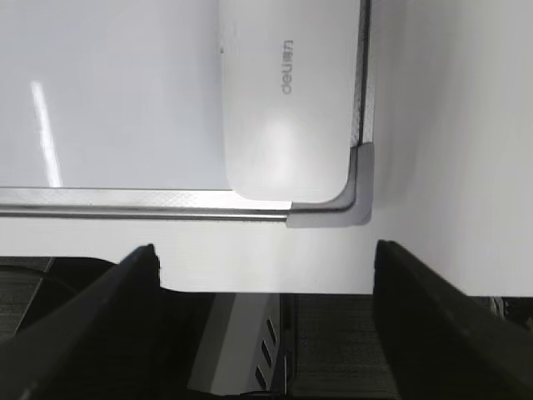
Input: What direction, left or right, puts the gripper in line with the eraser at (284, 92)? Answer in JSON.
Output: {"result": "right"}
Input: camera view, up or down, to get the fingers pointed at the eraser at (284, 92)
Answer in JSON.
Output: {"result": "up"}
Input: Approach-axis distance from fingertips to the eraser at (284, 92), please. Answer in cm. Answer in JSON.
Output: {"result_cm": 11.1}
